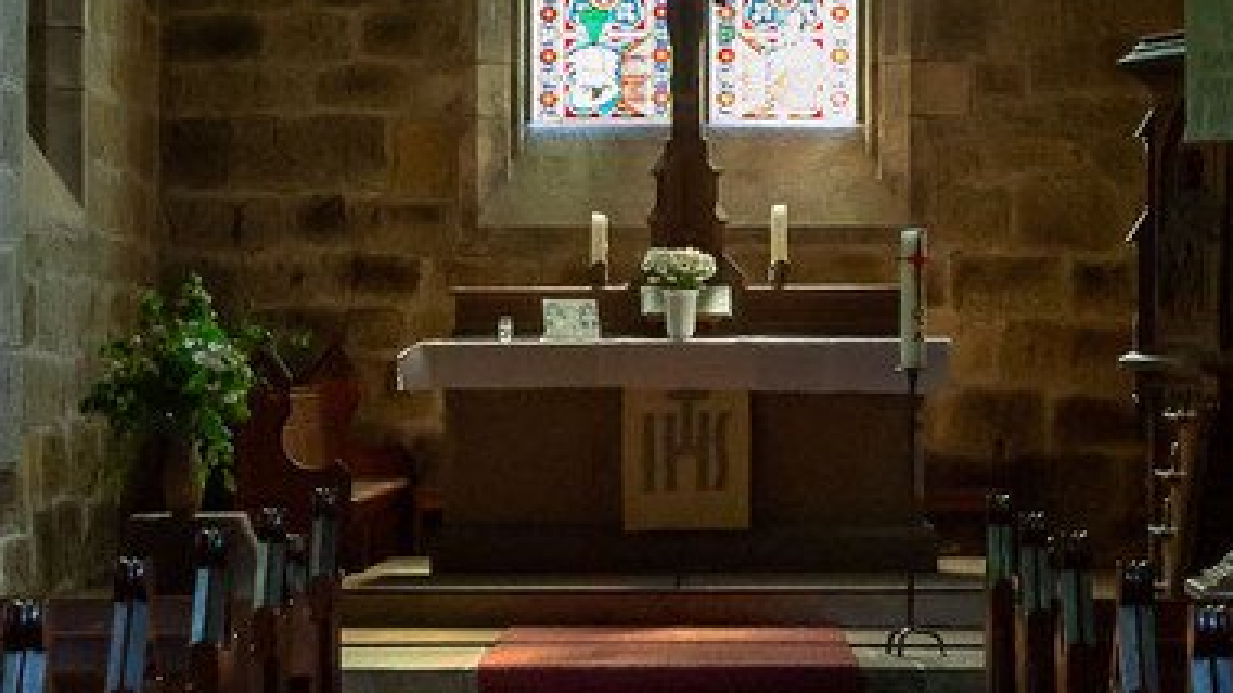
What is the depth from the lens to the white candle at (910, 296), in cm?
671.1
